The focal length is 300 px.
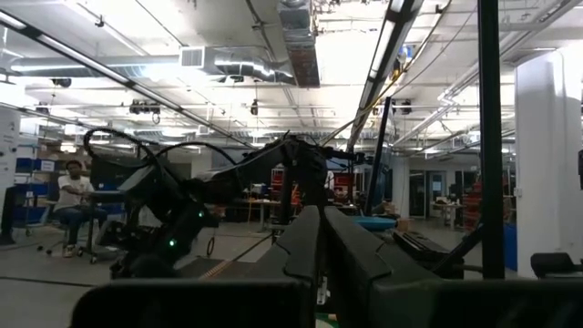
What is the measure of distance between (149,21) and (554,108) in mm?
4861

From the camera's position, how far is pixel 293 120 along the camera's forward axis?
19.207 feet

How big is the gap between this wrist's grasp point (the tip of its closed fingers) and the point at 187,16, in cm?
384.2

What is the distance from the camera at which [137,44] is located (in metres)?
3.844

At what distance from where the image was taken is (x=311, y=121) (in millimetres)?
5869

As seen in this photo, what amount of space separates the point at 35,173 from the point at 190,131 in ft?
10.032

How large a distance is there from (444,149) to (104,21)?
546.2cm

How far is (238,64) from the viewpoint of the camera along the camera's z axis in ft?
12.925

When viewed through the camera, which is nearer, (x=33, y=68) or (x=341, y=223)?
(x=341, y=223)

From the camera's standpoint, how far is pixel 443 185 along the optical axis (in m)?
5.234

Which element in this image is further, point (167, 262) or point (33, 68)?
point (33, 68)

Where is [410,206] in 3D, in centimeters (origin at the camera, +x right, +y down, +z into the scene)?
(207.8, 70.2, 526.5)

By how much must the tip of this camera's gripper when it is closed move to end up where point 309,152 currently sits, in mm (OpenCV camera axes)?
(22, -50, 527)

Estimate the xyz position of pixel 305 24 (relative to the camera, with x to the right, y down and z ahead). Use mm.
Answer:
(113, -1417, 2912)

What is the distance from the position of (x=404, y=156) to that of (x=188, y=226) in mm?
5363

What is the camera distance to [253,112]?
5.656m

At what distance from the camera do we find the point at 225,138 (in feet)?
19.565

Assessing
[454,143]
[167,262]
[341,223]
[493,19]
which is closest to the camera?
[341,223]

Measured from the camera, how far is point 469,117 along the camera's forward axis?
17.252 feet

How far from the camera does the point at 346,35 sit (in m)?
3.399

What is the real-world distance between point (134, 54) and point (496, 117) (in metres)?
4.495

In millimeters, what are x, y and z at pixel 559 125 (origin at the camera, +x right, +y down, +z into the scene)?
(3131, -493, 3440)

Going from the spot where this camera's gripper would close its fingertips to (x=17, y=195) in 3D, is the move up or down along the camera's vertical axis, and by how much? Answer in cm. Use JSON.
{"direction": "down", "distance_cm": 51.5}

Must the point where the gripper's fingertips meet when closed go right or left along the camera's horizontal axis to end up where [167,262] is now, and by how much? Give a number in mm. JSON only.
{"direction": "left", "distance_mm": 194}

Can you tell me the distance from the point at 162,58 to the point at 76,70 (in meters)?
1.293

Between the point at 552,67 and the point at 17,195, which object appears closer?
the point at 552,67

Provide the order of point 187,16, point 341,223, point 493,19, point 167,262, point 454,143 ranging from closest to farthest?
point 341,223 → point 167,262 → point 493,19 → point 187,16 → point 454,143
